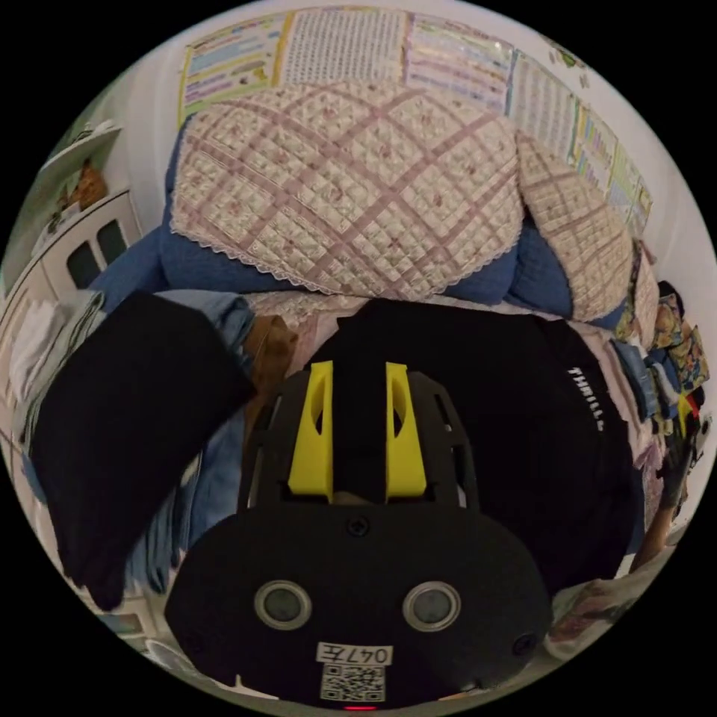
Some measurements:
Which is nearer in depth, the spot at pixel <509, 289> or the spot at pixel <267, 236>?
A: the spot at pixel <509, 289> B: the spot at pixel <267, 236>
B

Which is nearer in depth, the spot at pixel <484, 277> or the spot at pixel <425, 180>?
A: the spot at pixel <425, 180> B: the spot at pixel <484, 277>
A

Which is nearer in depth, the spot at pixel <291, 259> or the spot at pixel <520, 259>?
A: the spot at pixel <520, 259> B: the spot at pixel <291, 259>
B

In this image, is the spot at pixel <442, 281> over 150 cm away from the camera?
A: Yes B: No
B

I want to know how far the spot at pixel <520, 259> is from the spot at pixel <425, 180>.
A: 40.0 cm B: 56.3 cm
B

